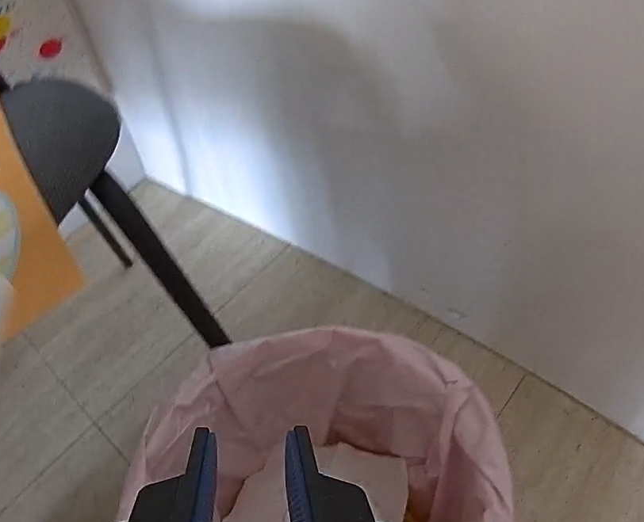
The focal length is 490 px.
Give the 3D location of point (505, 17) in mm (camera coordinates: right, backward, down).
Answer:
(167, -371, -217)

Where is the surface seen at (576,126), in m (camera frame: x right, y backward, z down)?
(0.236, -0.392, -0.128)

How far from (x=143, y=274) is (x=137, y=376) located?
0.236 m

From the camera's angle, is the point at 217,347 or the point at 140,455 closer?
the point at 140,455

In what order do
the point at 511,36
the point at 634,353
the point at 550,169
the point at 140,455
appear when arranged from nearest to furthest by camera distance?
1. the point at 140,455
2. the point at 511,36
3. the point at 550,169
4. the point at 634,353

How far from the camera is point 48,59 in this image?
31.79 inches

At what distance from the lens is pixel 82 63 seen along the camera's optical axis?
2.813 ft

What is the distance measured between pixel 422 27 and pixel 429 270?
34.0cm

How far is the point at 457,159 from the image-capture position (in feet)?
1.703

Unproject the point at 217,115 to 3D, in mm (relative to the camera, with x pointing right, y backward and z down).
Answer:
(-164, -762, -242)

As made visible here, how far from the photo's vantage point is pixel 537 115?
1.361 ft

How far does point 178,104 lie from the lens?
31.95 inches

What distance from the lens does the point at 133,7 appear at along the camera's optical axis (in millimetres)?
691

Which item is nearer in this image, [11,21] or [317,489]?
[317,489]

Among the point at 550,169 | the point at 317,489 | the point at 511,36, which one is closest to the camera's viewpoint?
the point at 317,489

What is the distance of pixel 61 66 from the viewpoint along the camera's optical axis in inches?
32.73

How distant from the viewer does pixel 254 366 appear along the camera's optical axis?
0.373 metres

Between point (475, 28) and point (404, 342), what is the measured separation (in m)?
0.291

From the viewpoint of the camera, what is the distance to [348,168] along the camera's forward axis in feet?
2.139

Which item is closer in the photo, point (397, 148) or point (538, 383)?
point (397, 148)

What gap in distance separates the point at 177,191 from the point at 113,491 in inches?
26.53

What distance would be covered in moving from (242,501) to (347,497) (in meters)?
0.374

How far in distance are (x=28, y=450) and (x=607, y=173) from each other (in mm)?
867
